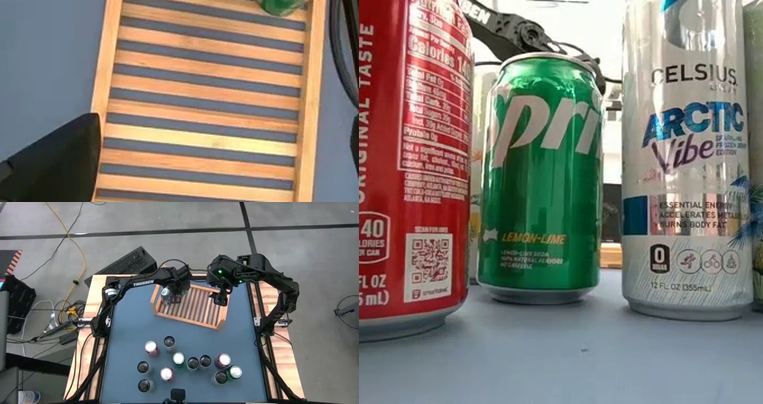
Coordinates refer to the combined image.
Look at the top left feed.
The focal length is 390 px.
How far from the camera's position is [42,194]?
7.5 cm

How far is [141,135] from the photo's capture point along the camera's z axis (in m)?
0.435

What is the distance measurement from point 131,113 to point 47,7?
149mm

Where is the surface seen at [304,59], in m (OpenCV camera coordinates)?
(0.152, -0.051, 0.468)

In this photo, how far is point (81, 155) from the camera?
9.2cm

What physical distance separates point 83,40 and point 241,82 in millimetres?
187

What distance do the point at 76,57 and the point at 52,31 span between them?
0.038 m

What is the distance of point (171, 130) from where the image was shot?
0.441 metres

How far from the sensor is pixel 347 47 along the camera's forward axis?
1.583ft

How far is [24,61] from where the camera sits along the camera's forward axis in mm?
423

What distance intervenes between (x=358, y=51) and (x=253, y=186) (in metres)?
0.211

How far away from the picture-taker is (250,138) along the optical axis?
455 millimetres

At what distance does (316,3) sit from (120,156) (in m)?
0.293

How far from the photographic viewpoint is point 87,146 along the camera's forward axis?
95mm

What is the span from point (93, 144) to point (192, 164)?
35.0 cm

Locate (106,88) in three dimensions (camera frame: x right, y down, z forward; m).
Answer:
(-0.077, -0.014, 0.419)

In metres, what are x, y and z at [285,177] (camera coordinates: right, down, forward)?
(0.123, 0.088, 0.459)

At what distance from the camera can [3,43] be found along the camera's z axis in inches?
16.55
